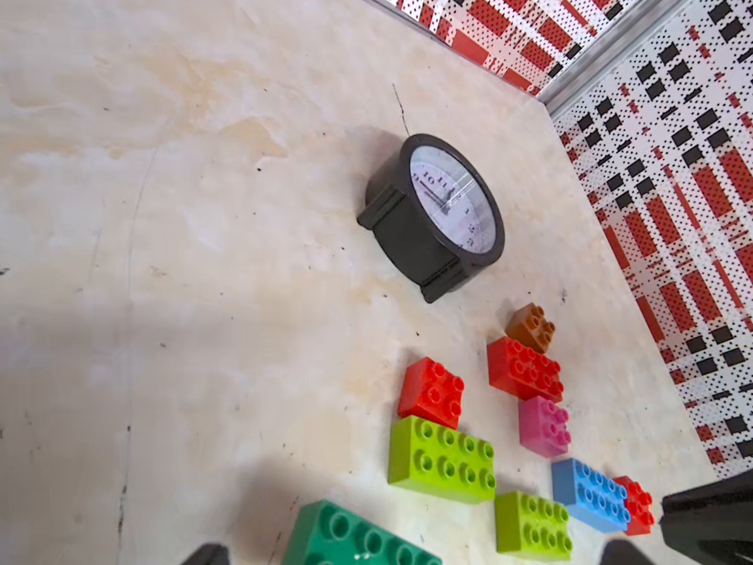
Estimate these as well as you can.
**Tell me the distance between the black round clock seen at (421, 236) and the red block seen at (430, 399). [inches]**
About 4.0 inches.

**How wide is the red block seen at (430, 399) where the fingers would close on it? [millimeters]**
About 36 millimeters.

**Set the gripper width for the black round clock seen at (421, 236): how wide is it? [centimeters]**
About 9.3 centimeters.

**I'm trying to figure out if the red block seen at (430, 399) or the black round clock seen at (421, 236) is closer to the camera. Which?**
The red block.

